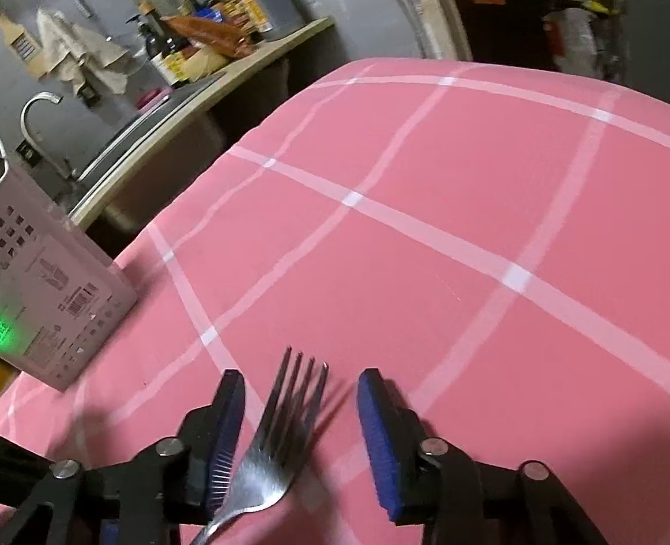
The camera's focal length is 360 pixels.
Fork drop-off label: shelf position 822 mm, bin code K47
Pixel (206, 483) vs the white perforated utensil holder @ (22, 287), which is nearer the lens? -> pixel (206, 483)
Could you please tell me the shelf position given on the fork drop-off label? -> The shelf position on the label is 822 mm.
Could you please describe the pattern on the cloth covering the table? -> It has a grid of pale lines that cross to form large checks.
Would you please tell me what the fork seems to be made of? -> The fork seems to be made of shiny metal.
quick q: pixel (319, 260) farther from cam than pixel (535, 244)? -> yes
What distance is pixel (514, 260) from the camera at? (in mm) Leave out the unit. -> 124
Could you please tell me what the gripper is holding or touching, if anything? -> Nothing that I can clearly see.
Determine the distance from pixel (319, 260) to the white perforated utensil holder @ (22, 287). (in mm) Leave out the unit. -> 193
